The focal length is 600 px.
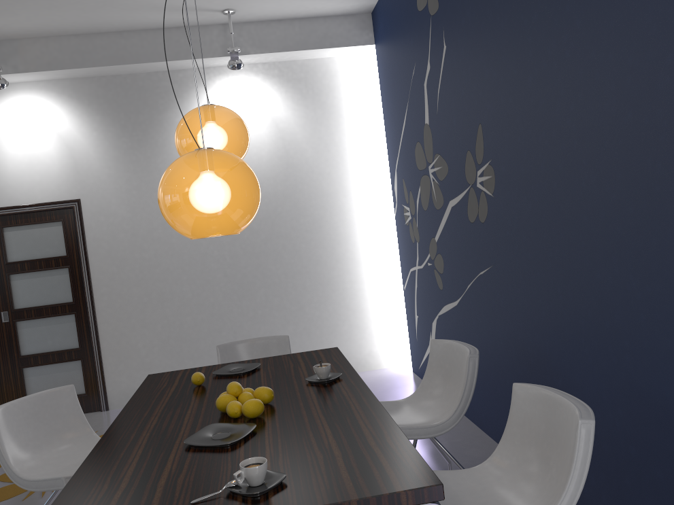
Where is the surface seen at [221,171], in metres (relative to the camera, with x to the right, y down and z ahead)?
(-0.38, -0.27, 1.98)

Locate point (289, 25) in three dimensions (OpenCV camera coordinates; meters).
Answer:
(-0.45, -2.14, 5.68)

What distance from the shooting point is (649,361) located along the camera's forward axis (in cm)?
224

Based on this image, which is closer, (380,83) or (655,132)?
(655,132)

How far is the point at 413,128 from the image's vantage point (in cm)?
488

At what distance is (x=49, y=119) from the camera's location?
224 inches

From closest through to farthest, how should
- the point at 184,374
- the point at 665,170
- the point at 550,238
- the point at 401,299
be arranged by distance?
the point at 665,170, the point at 550,238, the point at 184,374, the point at 401,299

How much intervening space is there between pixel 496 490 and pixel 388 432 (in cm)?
52

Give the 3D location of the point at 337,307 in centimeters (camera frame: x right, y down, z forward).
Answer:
(0, 56, 612)

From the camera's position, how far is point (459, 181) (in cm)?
398

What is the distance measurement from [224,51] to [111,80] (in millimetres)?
1138

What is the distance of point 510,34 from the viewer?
3007 millimetres

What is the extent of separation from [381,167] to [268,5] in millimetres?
1882

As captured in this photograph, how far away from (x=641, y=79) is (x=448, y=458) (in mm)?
2292

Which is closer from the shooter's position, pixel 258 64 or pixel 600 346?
pixel 600 346

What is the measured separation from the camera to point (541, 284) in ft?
9.88

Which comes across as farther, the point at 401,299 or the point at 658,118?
the point at 401,299

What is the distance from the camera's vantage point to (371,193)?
6.14 m

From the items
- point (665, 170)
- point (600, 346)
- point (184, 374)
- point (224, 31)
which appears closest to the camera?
point (665, 170)

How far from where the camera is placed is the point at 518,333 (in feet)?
11.0

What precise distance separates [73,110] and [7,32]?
2.76ft

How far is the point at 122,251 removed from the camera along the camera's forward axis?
5.81 m

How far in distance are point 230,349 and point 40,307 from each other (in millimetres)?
2634
